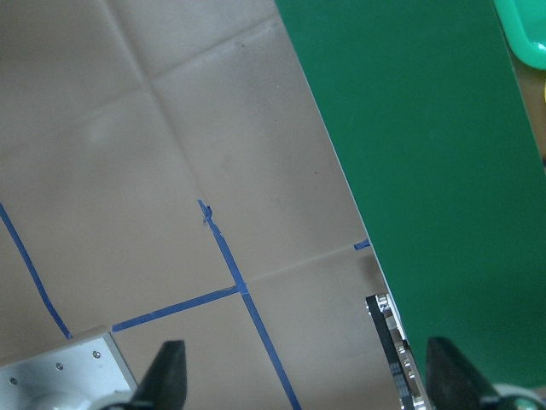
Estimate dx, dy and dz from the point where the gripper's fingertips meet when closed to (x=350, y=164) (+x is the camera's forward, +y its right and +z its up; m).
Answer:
(0.172, 0.050, 0.092)

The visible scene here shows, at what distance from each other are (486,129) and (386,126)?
7.7cm

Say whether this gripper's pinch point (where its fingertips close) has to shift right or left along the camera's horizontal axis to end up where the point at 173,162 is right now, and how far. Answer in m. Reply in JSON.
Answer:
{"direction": "left", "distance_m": 0.126}

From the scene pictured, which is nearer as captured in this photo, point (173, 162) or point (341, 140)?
point (341, 140)

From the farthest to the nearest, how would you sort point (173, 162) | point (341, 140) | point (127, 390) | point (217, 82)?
1. point (127, 390)
2. point (173, 162)
3. point (217, 82)
4. point (341, 140)

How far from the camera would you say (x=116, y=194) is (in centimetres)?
45.4

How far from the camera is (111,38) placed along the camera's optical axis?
41.2 centimetres

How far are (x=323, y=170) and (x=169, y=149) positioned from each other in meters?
0.169

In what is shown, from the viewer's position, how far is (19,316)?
1.703 ft

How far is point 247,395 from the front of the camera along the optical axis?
0.492m

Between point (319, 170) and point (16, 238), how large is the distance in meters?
0.386

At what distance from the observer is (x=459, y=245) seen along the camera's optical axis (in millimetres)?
336

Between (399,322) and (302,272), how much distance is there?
0.119 m

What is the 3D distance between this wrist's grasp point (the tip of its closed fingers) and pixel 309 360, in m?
0.333

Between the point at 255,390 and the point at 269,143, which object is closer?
the point at 269,143

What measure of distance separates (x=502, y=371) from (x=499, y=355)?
0.017 metres

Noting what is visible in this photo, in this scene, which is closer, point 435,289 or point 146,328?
point 435,289

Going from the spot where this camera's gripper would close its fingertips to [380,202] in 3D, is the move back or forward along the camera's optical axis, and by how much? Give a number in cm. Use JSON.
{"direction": "forward", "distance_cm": 17.6}

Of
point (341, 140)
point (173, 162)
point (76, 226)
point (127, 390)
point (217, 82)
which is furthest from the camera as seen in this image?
point (127, 390)

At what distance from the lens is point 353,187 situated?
0.336 meters

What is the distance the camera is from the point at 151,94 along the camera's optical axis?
0.419 meters

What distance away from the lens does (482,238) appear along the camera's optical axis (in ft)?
1.089

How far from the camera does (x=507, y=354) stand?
13.85 inches

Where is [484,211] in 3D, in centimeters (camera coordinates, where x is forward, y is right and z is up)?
(32.7, 17.1, -0.8)

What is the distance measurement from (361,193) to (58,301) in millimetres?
412

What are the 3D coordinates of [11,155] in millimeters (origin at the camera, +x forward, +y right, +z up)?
(464, -315, 55)

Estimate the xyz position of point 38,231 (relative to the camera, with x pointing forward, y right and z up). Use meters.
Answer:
(0.482, -0.294, -0.036)
